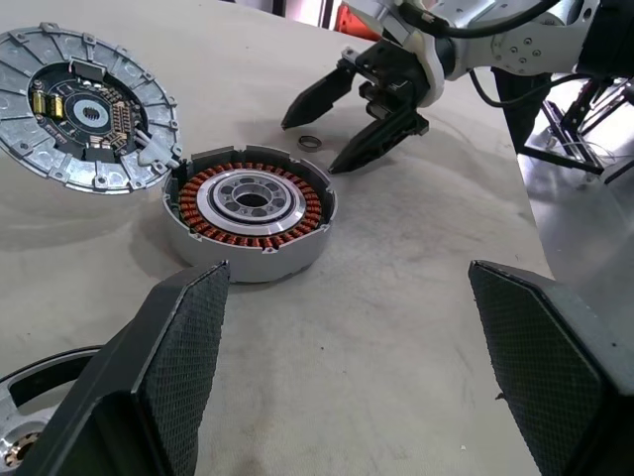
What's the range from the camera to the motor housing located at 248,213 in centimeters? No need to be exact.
roughly 19 centimetres
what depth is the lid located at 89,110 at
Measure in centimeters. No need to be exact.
roughly 18 centimetres
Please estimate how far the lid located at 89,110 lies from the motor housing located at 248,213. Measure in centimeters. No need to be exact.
roughly 9 centimetres
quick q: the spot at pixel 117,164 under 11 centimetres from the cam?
no
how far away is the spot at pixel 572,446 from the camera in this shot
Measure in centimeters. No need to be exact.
roughly 6 centimetres
